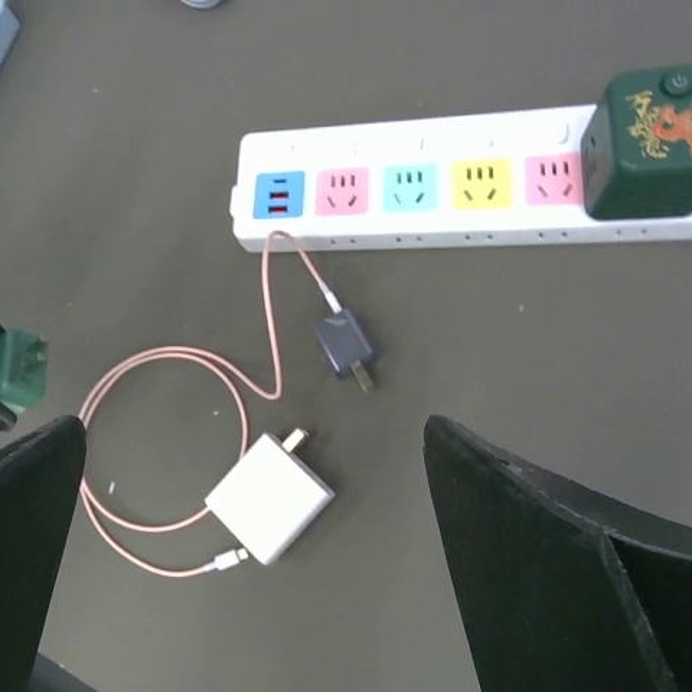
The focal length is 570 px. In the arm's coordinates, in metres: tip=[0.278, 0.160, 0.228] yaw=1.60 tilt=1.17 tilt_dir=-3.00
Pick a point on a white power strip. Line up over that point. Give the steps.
White power strip: pixel (493, 179)
Going straight down, the gripper lands at: (346, 476)
Offset right in the picture ~ 0.099 m
Offset up in the picture ~ 0.171 m
Picture right, in the arm's axes = (cos(yaw), sin(yaw)) = (cos(1.60), sin(1.60)) = (-0.029, 1.000)
Picture up, in the arm's axes = (-sin(yaw), cos(yaw)) = (-1.000, -0.029)
Move = offset right * picture right + offset up * picture up = 0.099 * (-0.029, 1.000) + 0.171 * (-1.000, -0.029) = (-0.174, 0.094) m
Target = tip + move = (0.278, 0.160) + (-0.174, 0.094) = (0.104, 0.254) m
Length of the move = sqrt((-0.174)**2 + 0.094**2) = 0.198 m
Lined up already (within 0.02 m)? 0.198 >= 0.02, so no
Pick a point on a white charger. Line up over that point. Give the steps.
White charger: pixel (270, 496)
Going straight down, the gripper lands at: (346, 476)
Offset right in the picture ~ -0.041 m
Offset up in the picture ~ -0.013 m
Picture right, in the arm's axes = (cos(yaw), sin(yaw)) = (cos(1.60), sin(1.60)) = (-0.029, 1.000)
Picture up, in the arm's axes = (-sin(yaw), cos(yaw)) = (-1.000, -0.029)
Move = offset right * picture right + offset up * picture up = -0.041 * (-0.029, 1.000) + (-0.013) * (-1.000, -0.029) = (0.014, -0.041) m
Target = tip + move = (0.278, 0.160) + (0.014, -0.041) = (0.292, 0.119) m
Length of the move = sqrt(0.014**2 + (-0.041)**2) = 0.043 m
Lined up already (within 0.02 m)? 0.043 >= 0.02, so no
